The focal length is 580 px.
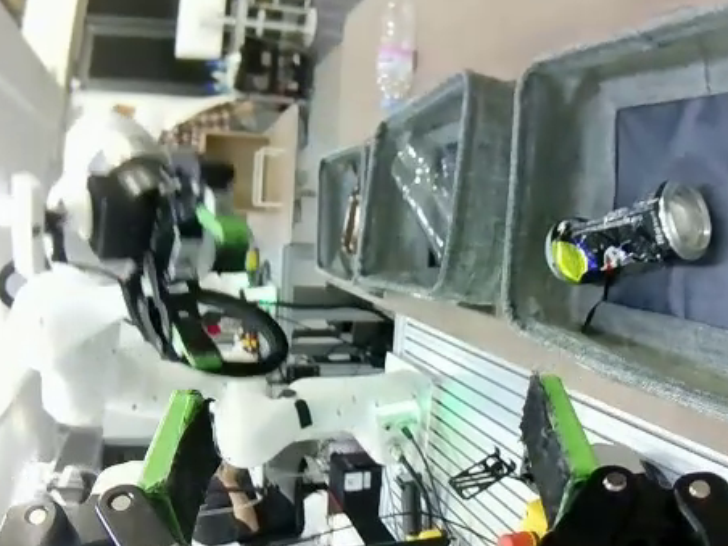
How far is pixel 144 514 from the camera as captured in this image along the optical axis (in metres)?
0.094

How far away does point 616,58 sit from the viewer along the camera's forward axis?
381 mm

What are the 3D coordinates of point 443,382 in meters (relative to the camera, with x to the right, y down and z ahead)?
(0.147, 0.202, 1.064)

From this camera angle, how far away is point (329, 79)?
14.284 feet

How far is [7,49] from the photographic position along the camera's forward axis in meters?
3.354

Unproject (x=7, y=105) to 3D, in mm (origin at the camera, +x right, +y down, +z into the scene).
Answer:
(-2565, -1197, 3571)

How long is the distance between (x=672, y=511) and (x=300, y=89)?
5.136 m

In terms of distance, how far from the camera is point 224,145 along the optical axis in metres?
2.691

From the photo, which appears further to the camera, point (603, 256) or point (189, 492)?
point (603, 256)

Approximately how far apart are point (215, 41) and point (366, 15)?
175.29 inches

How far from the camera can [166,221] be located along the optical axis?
0.406m

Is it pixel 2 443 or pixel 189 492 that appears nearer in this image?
pixel 189 492

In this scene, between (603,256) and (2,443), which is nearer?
(603,256)

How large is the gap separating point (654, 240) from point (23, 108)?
471.0 cm

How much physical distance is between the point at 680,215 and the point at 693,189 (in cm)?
3.2

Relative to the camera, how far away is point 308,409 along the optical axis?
1078mm

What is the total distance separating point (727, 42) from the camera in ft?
1.011
